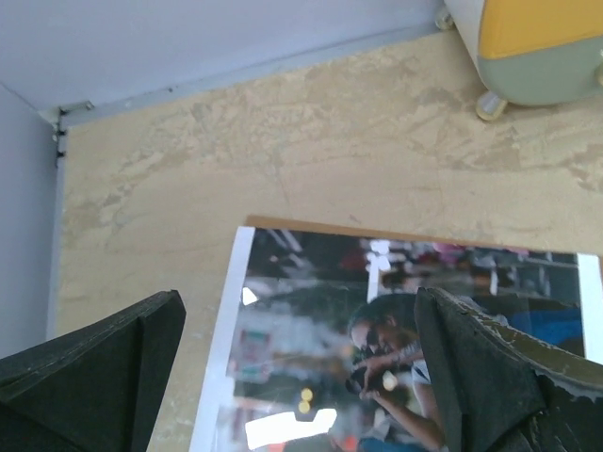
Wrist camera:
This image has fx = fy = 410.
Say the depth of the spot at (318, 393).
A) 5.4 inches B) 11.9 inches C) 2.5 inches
B) 11.9 inches
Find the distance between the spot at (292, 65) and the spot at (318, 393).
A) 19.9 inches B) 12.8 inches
B) 12.8 inches
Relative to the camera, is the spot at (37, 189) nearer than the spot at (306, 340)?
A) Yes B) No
B) No
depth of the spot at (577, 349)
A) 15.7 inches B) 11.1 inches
B) 11.1 inches
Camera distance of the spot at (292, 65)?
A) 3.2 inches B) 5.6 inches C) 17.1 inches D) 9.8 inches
C) 17.1 inches
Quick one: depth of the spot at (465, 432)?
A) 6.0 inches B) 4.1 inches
B) 4.1 inches
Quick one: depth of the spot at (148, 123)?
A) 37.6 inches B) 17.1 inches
B) 17.1 inches
